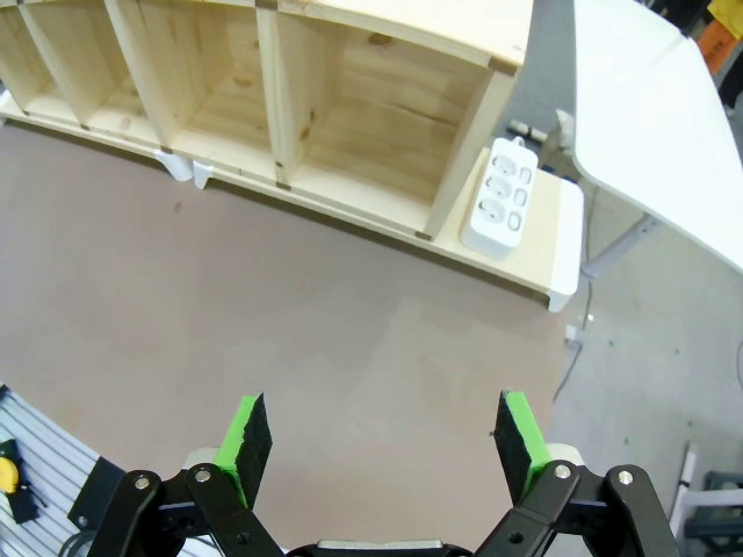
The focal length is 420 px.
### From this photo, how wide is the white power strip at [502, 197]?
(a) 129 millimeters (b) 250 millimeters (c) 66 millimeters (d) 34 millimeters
c

